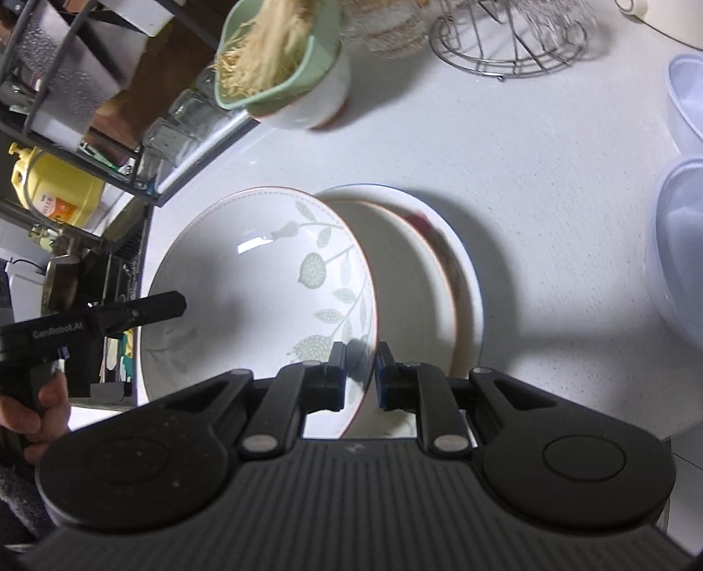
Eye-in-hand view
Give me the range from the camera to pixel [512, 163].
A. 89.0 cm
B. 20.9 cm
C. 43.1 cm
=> B. 20.9 cm
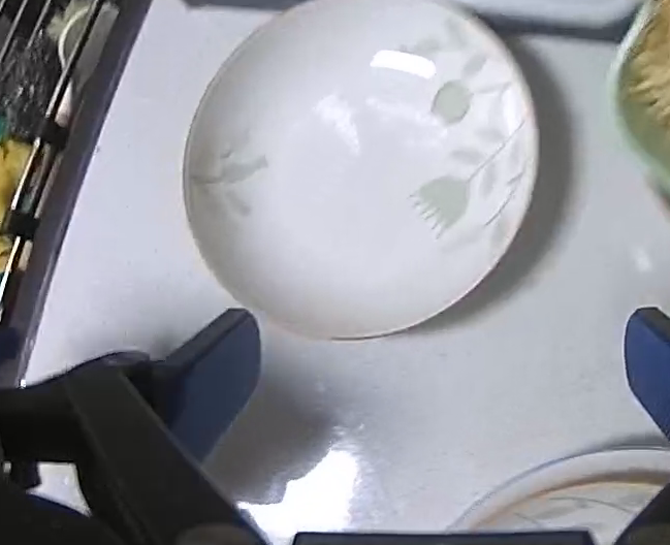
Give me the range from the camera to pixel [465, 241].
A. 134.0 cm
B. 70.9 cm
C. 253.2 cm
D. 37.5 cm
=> D. 37.5 cm
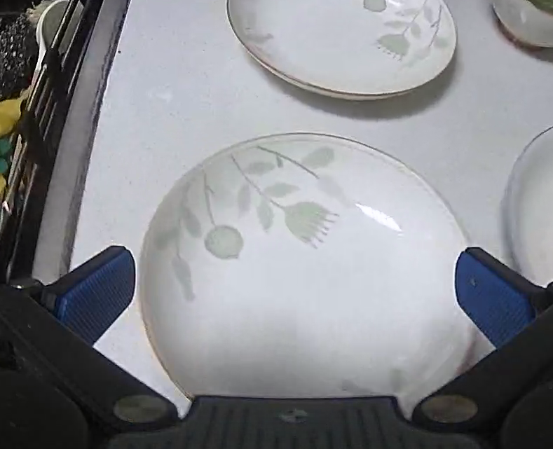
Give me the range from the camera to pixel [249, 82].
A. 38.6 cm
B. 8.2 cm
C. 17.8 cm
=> A. 38.6 cm
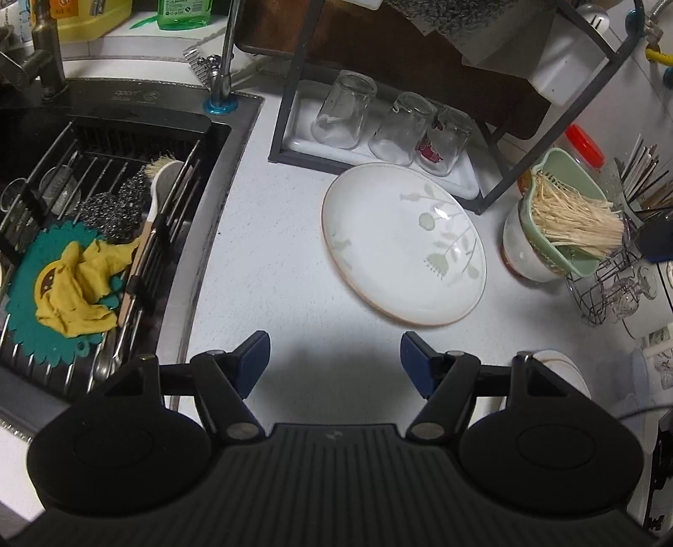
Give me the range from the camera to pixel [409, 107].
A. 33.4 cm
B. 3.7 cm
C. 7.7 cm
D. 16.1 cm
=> A. 33.4 cm
